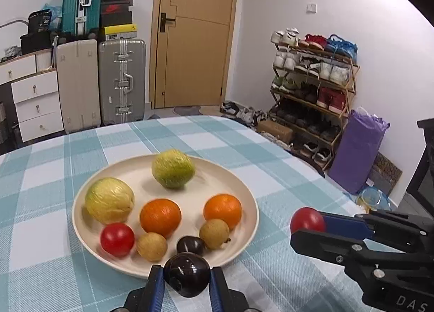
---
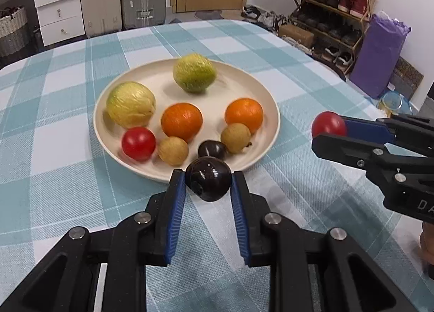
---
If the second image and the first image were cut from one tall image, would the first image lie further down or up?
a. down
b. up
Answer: b
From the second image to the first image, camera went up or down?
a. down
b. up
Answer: b
